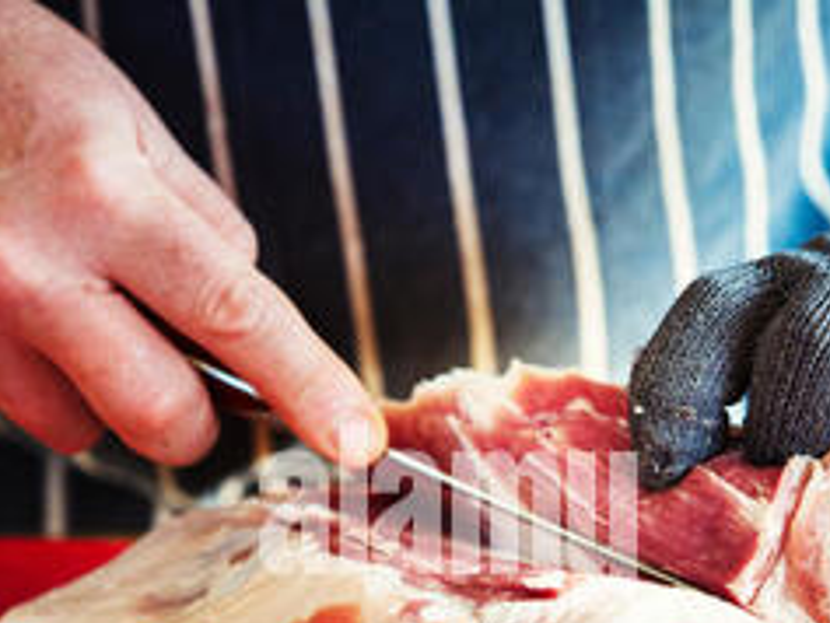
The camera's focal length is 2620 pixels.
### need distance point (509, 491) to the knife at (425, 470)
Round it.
2 cm

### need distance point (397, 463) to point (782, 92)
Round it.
22 cm

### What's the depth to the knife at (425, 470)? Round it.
67 cm

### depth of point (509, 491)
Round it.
67 cm

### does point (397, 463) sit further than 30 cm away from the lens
yes

